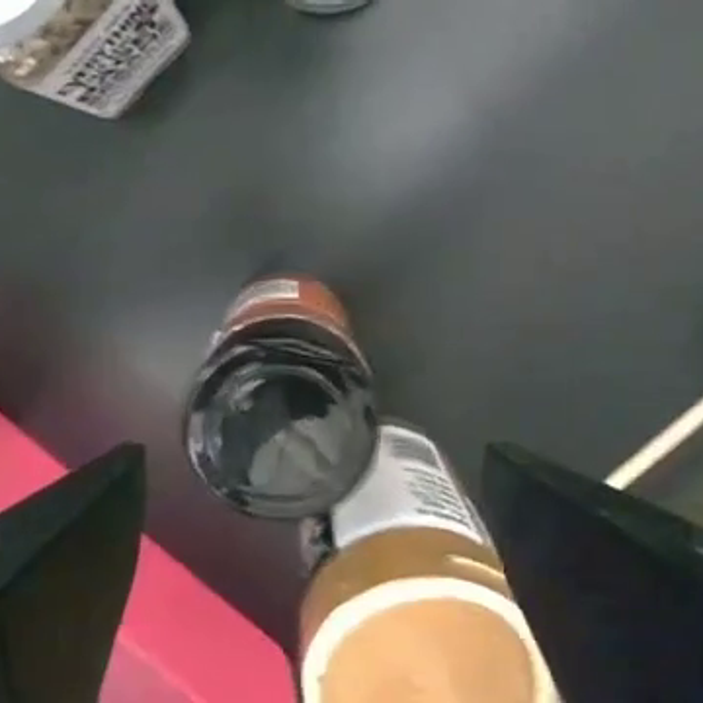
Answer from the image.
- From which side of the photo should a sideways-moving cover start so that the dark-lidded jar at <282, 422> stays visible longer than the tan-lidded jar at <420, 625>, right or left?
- Right.
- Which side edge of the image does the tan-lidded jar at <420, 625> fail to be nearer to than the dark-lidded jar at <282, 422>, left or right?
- Left.
